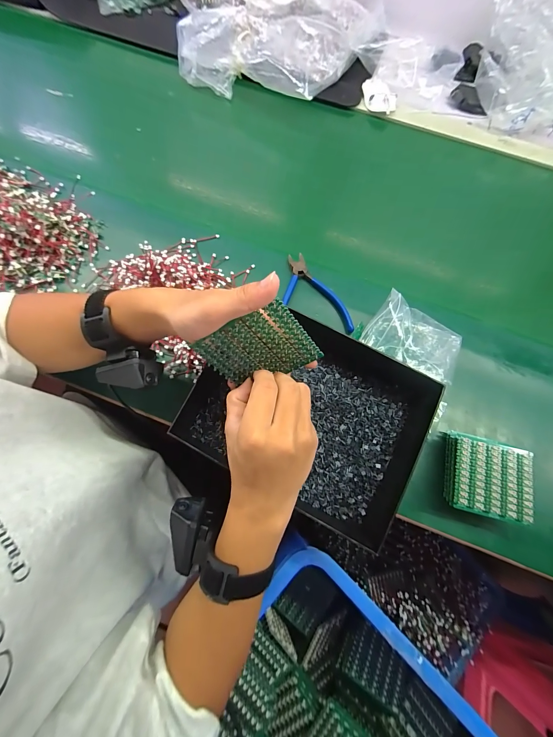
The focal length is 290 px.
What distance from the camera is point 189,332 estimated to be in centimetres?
23.6

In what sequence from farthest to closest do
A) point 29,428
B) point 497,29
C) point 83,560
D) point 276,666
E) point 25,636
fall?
point 497,29 > point 276,666 > point 29,428 > point 83,560 > point 25,636

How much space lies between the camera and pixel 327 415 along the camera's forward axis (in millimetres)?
341

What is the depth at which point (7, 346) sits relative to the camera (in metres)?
0.278

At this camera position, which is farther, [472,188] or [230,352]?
[472,188]

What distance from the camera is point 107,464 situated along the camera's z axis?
11.97 inches

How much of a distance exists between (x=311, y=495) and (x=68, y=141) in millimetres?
1052

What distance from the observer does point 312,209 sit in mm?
706

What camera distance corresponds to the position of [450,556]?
0.641m

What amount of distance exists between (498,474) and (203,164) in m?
0.765

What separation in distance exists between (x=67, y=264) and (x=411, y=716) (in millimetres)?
853

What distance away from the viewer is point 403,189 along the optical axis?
2.148ft

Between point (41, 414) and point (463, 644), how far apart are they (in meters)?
0.871

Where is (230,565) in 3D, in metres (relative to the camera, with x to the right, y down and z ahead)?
(-0.037, 0.159, 0.232)

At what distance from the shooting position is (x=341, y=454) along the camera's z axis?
333mm

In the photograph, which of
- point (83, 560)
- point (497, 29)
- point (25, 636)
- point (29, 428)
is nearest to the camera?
point (25, 636)

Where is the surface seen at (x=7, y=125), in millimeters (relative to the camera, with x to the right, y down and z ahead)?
(-700, -634, 750)

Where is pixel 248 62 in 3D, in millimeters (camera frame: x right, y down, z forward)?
(-50, -551, 518)

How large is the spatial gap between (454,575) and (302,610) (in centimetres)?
41.6

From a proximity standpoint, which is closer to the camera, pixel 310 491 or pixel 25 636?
pixel 25 636

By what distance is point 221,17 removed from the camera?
0.495 m

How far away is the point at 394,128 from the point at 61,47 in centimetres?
73.0
